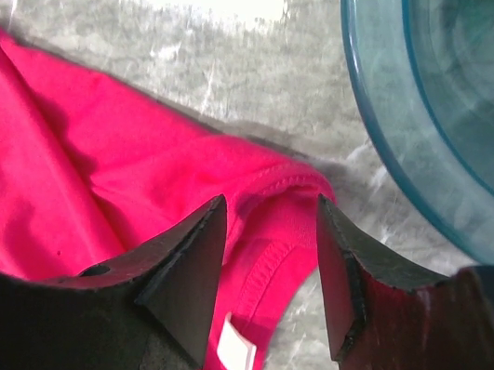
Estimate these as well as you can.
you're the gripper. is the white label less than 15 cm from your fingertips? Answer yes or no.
yes
